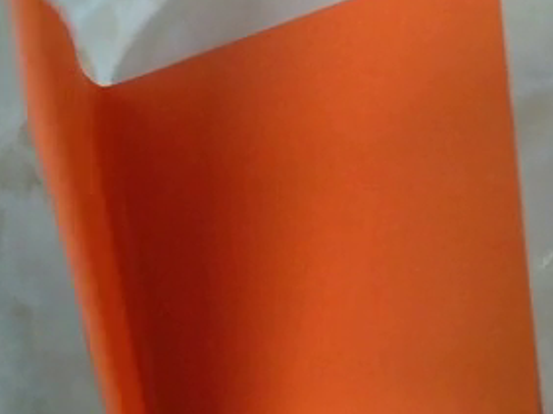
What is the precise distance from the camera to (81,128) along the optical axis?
170mm

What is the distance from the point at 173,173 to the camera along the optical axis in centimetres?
15.5

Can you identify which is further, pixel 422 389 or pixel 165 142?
pixel 165 142

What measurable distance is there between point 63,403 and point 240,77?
0.11 m

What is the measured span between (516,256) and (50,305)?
0.440ft

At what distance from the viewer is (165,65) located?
0.511 ft

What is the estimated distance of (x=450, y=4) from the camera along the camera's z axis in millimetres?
106

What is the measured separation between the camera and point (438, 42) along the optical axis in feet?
0.35

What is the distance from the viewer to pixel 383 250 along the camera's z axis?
0.382ft

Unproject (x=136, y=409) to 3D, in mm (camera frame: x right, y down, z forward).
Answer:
(-30, 43, 167)

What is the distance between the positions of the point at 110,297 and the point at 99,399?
1.32 inches

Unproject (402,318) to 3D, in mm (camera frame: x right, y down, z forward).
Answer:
(19, 17, 114)

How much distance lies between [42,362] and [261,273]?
0.09 meters

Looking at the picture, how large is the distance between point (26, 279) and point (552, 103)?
152 mm

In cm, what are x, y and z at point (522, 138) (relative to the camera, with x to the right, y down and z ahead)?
(3.2, -0.9, 9.9)

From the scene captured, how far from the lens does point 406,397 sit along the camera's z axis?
115 mm

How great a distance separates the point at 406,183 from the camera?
0.370ft

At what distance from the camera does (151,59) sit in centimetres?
15.9

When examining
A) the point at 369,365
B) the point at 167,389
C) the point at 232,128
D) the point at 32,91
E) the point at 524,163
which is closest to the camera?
the point at 524,163

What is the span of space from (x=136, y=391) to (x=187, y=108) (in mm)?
61

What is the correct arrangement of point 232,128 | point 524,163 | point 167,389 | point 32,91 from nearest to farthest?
1. point 524,163
2. point 232,128
3. point 167,389
4. point 32,91

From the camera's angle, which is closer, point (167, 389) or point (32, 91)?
point (167, 389)

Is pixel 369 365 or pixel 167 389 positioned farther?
pixel 167 389
